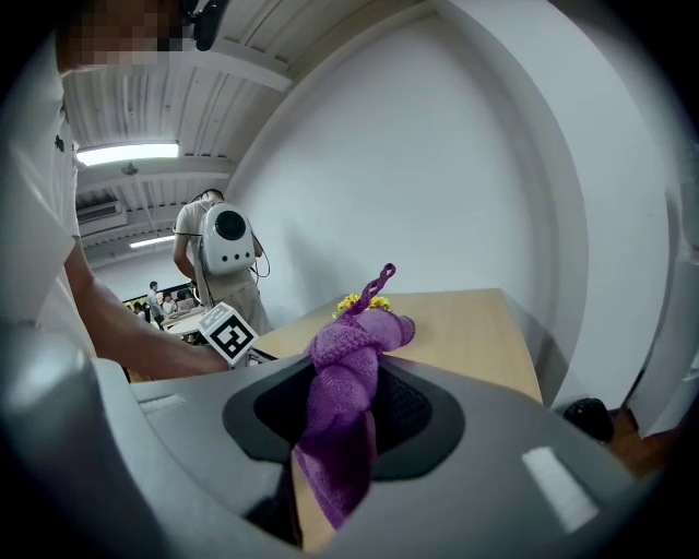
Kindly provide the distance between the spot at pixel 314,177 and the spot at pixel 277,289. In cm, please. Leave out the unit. 128
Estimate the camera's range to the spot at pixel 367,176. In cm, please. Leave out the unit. 88
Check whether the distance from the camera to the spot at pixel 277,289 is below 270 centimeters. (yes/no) yes
